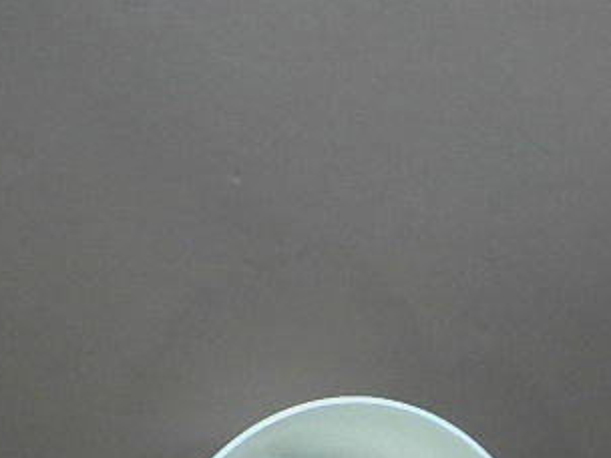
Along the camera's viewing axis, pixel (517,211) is 35.0 cm out.
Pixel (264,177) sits 31.8 cm from the camera.
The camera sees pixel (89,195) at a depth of 29.5 cm.
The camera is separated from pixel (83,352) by 28.5 cm.
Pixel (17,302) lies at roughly 28.1 cm from the camera.
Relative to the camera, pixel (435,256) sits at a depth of 33.4 cm.
